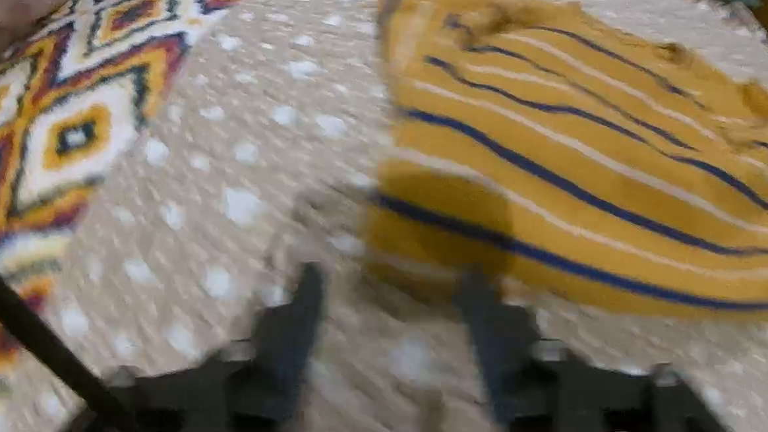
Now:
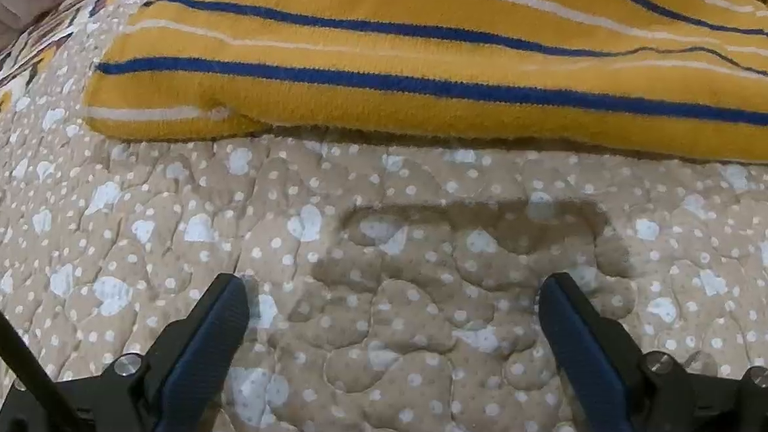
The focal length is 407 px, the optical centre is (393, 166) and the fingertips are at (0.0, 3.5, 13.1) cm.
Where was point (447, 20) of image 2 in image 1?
[665, 220]
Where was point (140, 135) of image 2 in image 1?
[441, 295]
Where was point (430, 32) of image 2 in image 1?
[652, 226]
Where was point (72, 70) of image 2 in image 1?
[236, 122]
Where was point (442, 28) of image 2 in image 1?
[661, 225]
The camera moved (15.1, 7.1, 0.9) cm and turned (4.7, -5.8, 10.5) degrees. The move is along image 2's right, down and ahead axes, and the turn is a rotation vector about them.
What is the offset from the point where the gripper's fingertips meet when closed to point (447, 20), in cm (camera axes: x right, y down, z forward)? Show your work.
Match in image 1: (665, 220)
Lens distortion: too large to triangulate
Depth by eye ~ 14.8 cm
Right of the camera ~ 2.0 cm
Down from the camera ~ -5.6 cm
Offset = (right, down, depth) - fingertips = (2.0, -5.6, 14.8) - (0.0, 3.5, 13.1) = (2.0, -9.1, 1.7) cm
Between the fingers? no
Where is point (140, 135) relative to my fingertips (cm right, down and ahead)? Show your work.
Match in image 1: (441, 295)
Lens distortion: too large to triangulate
Depth by eye ~ 14.7 cm
Right of the camera ~ -10.7 cm
Down from the camera ~ -1.3 cm
Offset = (right, down, depth) - fingertips = (-10.7, -1.3, 14.7) - (0.0, 3.5, 13.1) = (-10.7, -4.8, 1.6) cm
Between the fingers? no
